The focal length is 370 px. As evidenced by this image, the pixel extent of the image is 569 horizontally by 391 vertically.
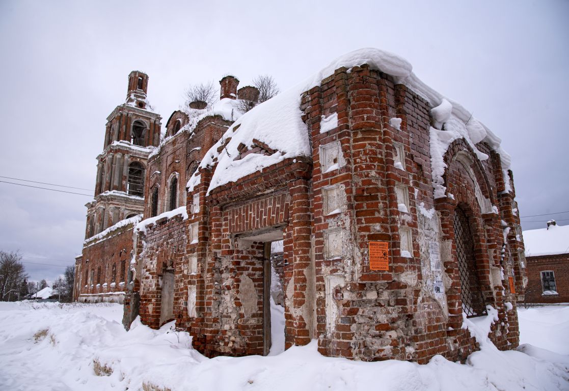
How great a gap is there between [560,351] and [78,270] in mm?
38600

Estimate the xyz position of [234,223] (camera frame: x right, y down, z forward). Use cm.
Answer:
(-76, 43, 564)

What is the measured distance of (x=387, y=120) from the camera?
429 cm

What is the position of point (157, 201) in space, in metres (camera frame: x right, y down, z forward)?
(-7.03, 0.35, 20.62)

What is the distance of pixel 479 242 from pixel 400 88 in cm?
285

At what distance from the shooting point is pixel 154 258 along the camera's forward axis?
28.4 ft

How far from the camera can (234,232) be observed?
5.60m

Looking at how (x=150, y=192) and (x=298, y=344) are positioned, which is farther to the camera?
(x=150, y=192)

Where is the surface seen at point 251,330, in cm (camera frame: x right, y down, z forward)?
(-49, 198, 547)

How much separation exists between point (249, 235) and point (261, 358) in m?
1.96

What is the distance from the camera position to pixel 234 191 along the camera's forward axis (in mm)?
5504

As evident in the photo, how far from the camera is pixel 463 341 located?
4.65 m

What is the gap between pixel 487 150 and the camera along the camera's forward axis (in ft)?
23.1

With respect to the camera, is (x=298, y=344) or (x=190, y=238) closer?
(x=298, y=344)

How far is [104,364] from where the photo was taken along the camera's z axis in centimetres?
555

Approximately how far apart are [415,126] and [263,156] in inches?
81.1

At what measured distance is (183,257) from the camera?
7168mm

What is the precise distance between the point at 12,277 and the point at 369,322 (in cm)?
5094

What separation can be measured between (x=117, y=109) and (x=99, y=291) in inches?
632

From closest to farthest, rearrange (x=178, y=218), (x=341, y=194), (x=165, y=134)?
(x=341, y=194) → (x=178, y=218) → (x=165, y=134)

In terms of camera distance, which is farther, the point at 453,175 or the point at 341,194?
the point at 453,175

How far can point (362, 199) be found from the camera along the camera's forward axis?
3951 mm

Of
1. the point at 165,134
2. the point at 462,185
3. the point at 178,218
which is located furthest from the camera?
the point at 165,134
